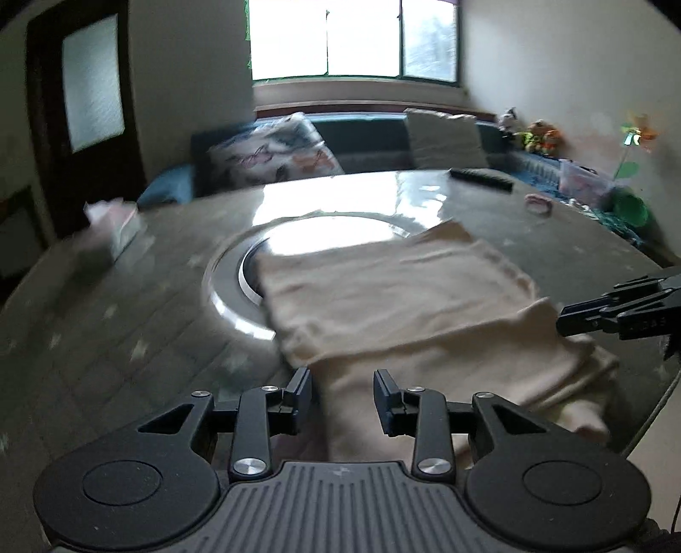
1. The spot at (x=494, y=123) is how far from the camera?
224 cm.
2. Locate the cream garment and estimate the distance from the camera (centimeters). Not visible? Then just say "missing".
(x=396, y=298), 31 cm
